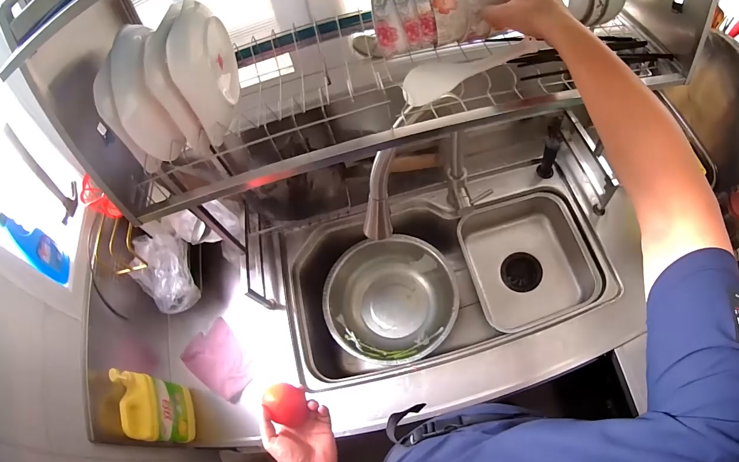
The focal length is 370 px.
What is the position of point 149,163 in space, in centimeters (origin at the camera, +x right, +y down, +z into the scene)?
(-28.5, -7.4, 40.2)

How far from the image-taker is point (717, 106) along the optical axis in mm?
457

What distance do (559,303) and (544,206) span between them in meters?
0.262

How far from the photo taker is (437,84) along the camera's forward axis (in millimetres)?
433

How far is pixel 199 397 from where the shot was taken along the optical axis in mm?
764

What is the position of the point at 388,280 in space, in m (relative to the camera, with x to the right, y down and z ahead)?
(0.048, 0.132, 0.983)

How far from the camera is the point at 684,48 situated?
34.4 centimetres

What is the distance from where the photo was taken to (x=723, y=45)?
0.385 m

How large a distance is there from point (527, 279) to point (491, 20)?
66.8 centimetres

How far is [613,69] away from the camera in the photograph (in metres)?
0.270

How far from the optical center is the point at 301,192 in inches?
27.29

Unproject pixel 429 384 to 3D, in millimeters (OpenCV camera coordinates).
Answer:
(106, 305, 678)

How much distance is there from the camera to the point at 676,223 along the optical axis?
9.00 inches

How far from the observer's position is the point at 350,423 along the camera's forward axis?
0.680 metres
